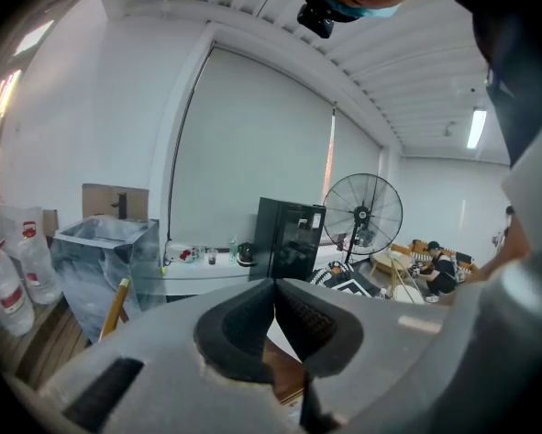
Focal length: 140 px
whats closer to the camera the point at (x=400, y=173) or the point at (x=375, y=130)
The point at (x=375, y=130)
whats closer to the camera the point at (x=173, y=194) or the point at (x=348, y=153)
The point at (x=173, y=194)
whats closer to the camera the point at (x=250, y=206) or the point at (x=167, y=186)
The point at (x=167, y=186)
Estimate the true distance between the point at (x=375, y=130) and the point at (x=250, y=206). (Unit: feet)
About 9.2 ft
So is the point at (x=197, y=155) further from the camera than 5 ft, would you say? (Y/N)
N
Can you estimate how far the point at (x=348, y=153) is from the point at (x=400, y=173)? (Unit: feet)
About 7.9 ft
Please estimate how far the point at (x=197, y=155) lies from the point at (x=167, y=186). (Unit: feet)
About 1.2 ft
